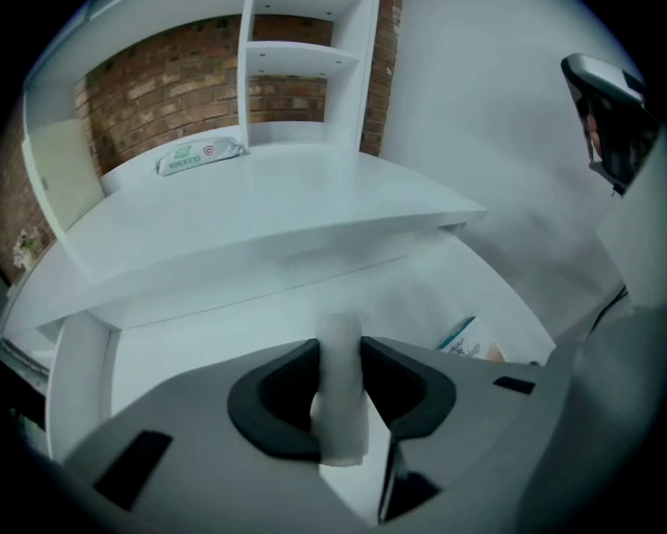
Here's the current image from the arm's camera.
At what distance from the camera does the surface at [213, 356] appear?
1) 61.1 cm
2) 28.4 cm
3) 131.3 cm
4) 13.2 cm
=> 4
How much is the distance from the surface at [295, 333] to the surface at [344, 366]?
1) 33.6 cm
2) 21.4 cm
3) 8.7 cm
4) 13.6 cm
=> 3
In terms of depth, which comes first from the camera: the surface at [295, 333] or the surface at [326, 369]?
1) the surface at [326, 369]
2) the surface at [295, 333]
=> 1
From where this photo was taken, how far away is the surface at [309, 159]?
1) 50.2 cm
2) 73.7 cm
3) 34.2 cm
4) 23.3 cm
=> 4
Judge whether the surface at [238, 153] lies more than 10 cm away from the camera.
1) Yes
2) No
=> 1
Guess how far the surface at [344, 366] is from the lens.
1) 9.0 cm
2) 4.2 cm
=> 1
